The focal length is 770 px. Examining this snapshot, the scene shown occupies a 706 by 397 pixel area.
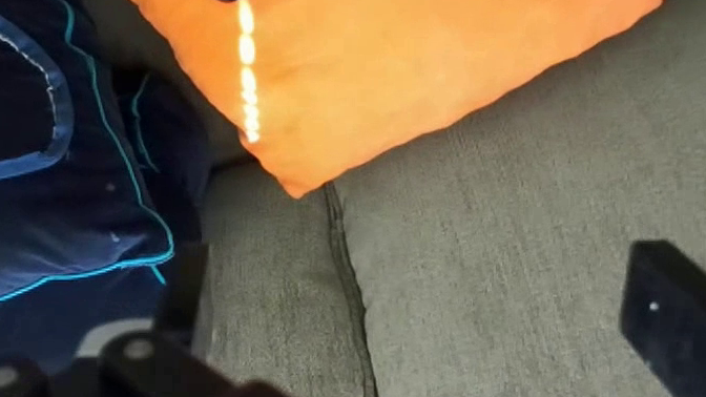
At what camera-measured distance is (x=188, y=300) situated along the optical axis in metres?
0.13

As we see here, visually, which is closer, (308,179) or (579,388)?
(579,388)

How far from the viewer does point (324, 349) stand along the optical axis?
0.77 meters

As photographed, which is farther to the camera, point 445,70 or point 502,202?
point 502,202

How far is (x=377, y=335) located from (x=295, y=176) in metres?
0.18

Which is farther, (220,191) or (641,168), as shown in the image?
(220,191)

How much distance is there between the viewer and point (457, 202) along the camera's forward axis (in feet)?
2.48

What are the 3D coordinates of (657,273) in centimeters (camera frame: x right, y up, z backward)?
(5.7, -1.4, -15.3)

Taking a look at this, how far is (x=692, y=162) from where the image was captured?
0.69 metres

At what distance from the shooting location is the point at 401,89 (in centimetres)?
63.9

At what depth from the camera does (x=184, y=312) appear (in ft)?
0.42

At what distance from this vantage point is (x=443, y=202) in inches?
30.12

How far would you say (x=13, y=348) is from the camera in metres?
0.71

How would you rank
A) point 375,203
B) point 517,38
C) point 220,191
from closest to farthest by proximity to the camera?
point 517,38 → point 375,203 → point 220,191

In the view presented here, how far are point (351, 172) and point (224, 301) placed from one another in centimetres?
19.7

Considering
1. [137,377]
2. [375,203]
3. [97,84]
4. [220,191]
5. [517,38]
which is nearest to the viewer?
[137,377]

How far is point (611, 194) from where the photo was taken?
0.70 metres

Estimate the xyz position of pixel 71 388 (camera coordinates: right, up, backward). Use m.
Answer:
(-0.042, -0.028, -0.112)

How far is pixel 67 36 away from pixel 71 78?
51 millimetres

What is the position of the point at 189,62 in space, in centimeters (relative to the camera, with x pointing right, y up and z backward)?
(-14.0, 11.7, -64.5)

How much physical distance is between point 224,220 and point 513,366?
347 mm

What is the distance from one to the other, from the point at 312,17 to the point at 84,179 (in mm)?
221

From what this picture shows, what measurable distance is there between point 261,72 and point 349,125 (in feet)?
0.30
